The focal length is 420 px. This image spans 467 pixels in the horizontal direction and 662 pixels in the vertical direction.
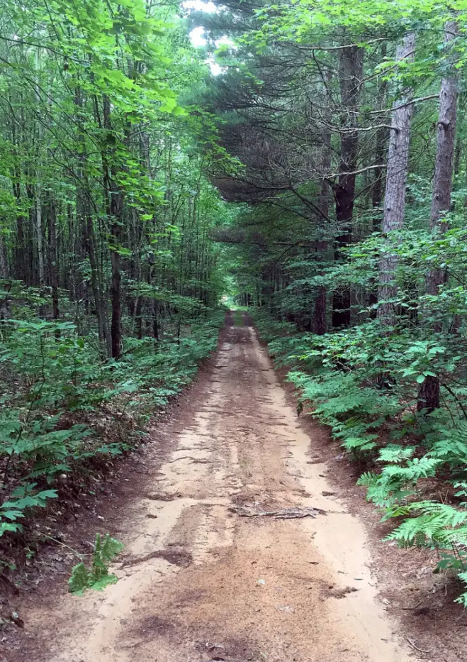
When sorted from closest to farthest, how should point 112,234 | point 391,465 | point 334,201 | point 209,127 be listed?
point 391,465 < point 112,234 < point 209,127 < point 334,201

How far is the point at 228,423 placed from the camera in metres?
8.83

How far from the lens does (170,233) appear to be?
15.6 metres

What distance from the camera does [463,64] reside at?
18.2 feet

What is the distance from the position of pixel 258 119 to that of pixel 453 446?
10.8 m

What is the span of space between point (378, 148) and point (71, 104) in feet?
24.2

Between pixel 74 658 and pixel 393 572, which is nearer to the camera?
pixel 74 658

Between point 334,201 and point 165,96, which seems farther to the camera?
point 334,201

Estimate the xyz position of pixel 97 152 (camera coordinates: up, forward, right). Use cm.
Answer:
(313, 755, -240)

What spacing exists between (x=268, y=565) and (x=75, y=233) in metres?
16.7

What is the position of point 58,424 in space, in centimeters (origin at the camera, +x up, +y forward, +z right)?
(-124, 551, -231)

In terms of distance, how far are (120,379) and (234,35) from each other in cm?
1032

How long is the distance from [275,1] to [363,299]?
29.2 ft

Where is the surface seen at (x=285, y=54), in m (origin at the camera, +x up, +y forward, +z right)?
(7.59, 11.90, 1.45)

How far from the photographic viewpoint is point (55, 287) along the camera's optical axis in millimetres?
13033

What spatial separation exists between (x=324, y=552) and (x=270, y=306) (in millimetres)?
24268

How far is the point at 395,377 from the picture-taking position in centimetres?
648

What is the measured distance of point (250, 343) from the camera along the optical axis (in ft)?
81.8

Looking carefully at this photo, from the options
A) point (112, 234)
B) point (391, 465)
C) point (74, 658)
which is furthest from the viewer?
point (112, 234)

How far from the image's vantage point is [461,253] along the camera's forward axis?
4.75 meters

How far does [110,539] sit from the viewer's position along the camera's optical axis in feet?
13.1

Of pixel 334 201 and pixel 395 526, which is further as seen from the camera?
pixel 334 201

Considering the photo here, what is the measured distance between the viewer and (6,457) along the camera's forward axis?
429 centimetres
